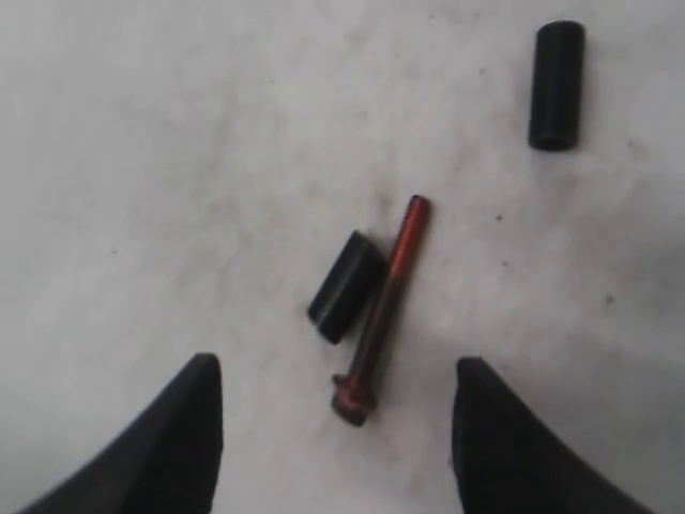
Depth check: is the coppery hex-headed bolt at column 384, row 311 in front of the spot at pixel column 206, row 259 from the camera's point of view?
Yes

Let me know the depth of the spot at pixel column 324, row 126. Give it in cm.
22.3cm, roughly.

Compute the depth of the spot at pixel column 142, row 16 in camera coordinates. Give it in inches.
Around 9.9in.

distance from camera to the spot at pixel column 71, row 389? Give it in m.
Depth: 0.247m.

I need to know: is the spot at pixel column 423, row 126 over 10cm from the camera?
Yes

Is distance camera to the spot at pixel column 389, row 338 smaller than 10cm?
No

